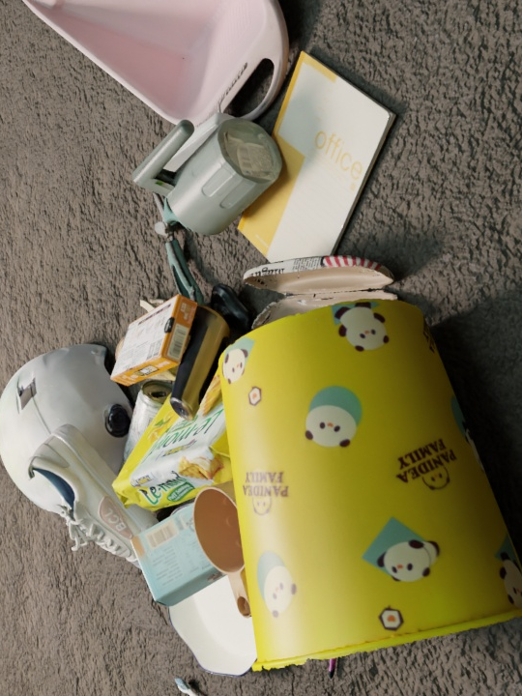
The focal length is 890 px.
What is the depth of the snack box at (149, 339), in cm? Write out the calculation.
Endpoints: (177, 294), (138, 382)
Real span ≈ 10.8 cm
Span in pixels = √((177 - 138)² + (382 - 294)²) = 96 px
Depth = focal length × real span / span in pixels = 890 × 10.8 / 96 = 100.1 cm
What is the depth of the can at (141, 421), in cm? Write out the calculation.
Endpoints: (171, 383), (124, 453)
Real span ≈ 10.9 cm
Span in pixels = √((171 - 124)² + (453 - 383)²) = 84 px
Depth = focal length × real span / span in pixels = 890 × 10.9 / 84 = 115.5 cm
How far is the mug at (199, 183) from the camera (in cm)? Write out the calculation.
Endpoints: (259, 125), (164, 222)
Real span ≈ 14.1 cm
Span in pixels = √((259 - 164)² + (222 - 125)²) = 136 px
Depth = focal length × real span / span in pixels = 890 × 14.1 / 136 = 92.3 cm
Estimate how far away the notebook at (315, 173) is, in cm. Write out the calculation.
Endpoints: (347, 80), (270, 262)
Real span ≈ 19.8 cm
Span in pixels = √((347 - 270)² + (262 - 80)²) = 198 px
Depth = focal length × real span / span in pixels = 890 × 19.8 / 198 = 89.0 cm
